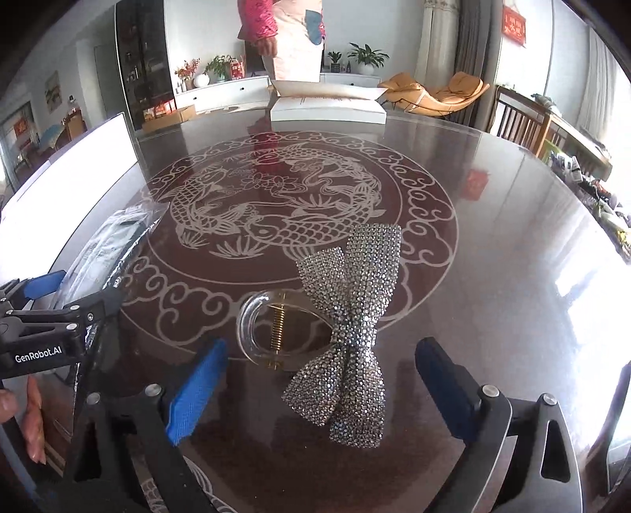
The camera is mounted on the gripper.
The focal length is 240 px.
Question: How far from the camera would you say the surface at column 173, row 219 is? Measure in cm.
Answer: About 20.3 cm

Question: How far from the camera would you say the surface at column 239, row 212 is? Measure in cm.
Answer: About 20.7 cm

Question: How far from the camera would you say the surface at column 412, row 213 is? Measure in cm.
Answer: About 21.1 cm

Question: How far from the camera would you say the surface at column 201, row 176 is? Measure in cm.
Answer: About 25.4 cm

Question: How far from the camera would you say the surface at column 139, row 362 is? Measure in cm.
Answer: About 12.0 cm

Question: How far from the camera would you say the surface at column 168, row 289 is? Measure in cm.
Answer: About 15.5 cm

